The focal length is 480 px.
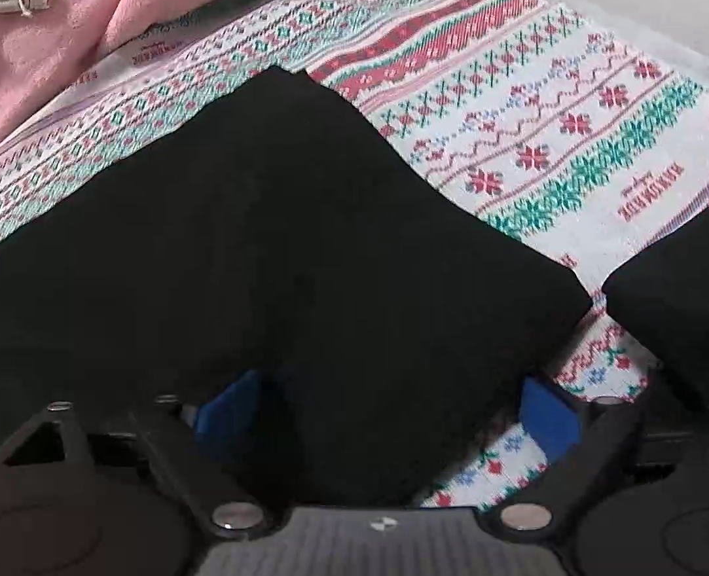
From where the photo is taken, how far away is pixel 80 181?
0.818 ft

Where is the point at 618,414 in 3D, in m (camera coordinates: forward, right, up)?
(0.082, 0.050, -0.025)

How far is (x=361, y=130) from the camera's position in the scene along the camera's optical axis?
0.209 m

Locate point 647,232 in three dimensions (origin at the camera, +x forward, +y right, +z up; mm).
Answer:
(159, 109, 20)

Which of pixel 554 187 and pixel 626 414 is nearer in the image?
pixel 626 414

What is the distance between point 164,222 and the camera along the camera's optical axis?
0.209 meters

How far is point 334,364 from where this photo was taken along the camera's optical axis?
153 mm

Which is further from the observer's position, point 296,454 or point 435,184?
point 435,184

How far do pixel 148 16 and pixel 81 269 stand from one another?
7.82 inches

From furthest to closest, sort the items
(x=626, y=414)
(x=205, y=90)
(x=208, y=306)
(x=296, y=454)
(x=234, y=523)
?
(x=205, y=90), (x=208, y=306), (x=296, y=454), (x=626, y=414), (x=234, y=523)

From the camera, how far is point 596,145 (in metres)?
0.183

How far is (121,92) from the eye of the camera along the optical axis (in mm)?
289

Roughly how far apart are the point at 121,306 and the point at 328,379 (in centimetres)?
10.1

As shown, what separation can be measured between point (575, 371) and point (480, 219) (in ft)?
0.212

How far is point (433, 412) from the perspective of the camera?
13.8 cm

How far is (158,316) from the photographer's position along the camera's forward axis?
18.3cm

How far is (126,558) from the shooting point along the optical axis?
0.048 meters

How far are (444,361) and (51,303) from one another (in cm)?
18.0

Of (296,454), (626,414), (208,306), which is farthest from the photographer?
(208,306)

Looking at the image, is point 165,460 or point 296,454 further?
point 296,454

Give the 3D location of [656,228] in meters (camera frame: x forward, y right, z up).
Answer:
(0.158, 0.113, 0.022)

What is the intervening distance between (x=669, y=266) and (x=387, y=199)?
108 mm

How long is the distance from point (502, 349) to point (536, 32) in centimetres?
18.6
